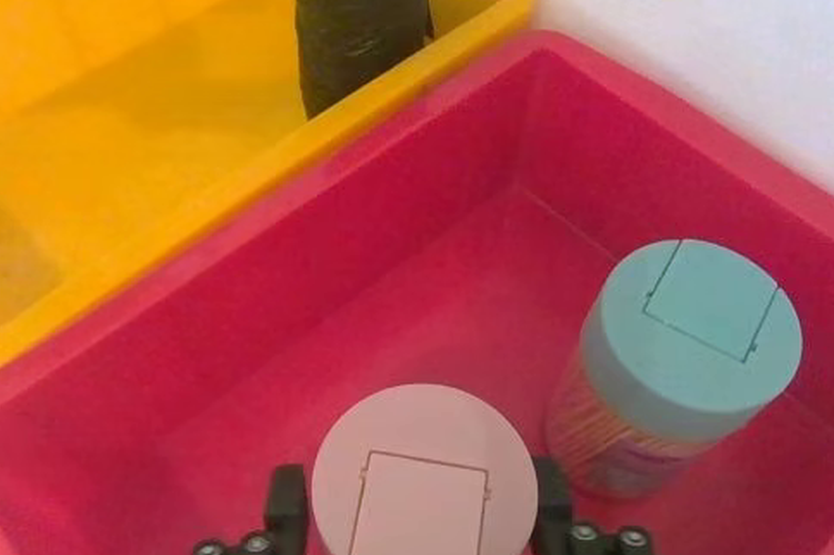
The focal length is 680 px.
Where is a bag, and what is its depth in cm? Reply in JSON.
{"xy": [354, 7], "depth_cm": 22.3}
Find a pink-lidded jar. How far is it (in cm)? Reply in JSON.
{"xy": [423, 523], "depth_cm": 14.3}
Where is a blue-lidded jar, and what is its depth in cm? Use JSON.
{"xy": [679, 369], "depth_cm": 16.0}
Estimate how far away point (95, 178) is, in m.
0.294
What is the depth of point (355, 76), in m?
0.245
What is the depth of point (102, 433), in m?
0.210
